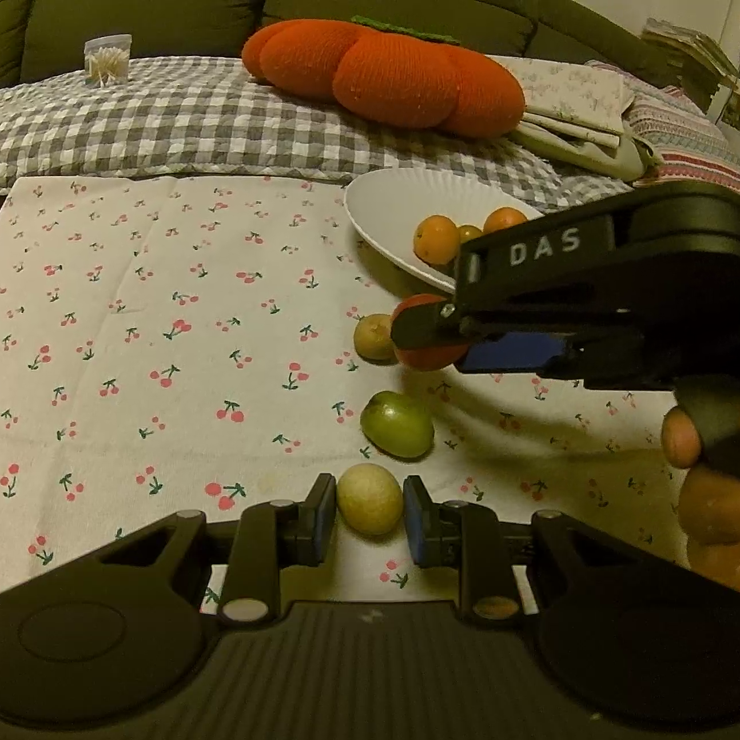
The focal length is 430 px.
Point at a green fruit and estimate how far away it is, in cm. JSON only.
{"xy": [397, 425], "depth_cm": 19.1}
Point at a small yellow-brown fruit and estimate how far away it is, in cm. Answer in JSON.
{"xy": [374, 336], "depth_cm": 23.0}
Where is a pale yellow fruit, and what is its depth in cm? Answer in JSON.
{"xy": [369, 499], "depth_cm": 14.9}
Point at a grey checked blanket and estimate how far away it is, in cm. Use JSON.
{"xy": [147, 126], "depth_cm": 32.4}
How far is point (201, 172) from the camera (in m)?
0.353
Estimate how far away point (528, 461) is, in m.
0.218
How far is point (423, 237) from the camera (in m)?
0.290
